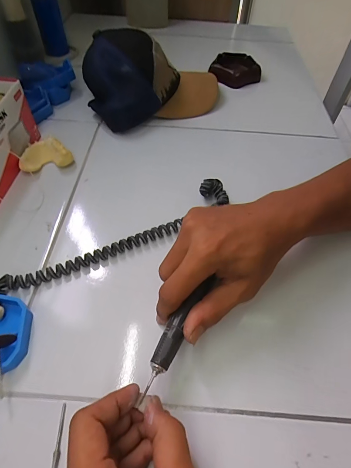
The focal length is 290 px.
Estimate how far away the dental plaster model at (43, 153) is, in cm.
40.5
